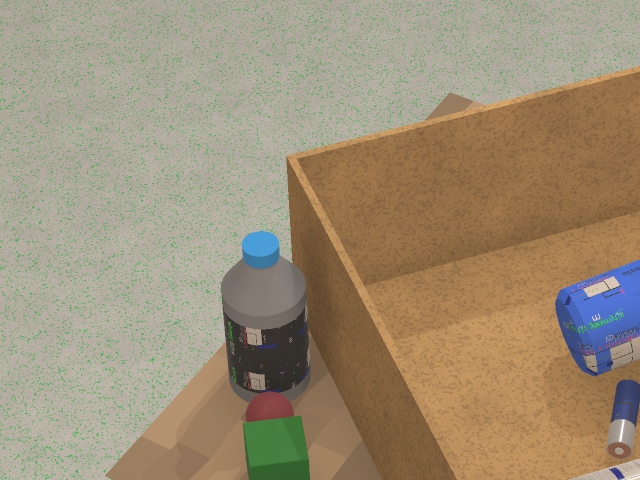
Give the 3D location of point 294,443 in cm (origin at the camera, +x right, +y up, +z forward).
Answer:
(-2.0, -16.1, 160.0)

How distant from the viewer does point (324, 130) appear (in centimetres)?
307.3

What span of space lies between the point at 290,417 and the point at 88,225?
1360mm

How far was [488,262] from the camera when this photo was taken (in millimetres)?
1808

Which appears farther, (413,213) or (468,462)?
(413,213)

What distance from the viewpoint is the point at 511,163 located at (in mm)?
1754

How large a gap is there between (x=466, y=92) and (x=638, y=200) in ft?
4.277

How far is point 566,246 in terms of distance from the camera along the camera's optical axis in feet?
5.970

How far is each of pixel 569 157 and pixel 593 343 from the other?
0.677 ft

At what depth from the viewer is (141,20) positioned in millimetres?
3291

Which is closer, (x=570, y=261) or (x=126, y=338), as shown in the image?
(x=570, y=261)

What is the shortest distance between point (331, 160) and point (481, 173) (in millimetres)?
148

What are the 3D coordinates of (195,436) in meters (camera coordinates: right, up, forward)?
(-0.103, -0.163, 1.672)

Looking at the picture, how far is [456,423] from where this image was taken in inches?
65.71

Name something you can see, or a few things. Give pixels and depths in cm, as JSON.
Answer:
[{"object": "battery", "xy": [623, 419], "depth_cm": 163.8}]

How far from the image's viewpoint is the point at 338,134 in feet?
10.055

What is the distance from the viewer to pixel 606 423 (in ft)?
5.458

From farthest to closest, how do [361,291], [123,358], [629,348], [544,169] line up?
[123,358], [544,169], [629,348], [361,291]
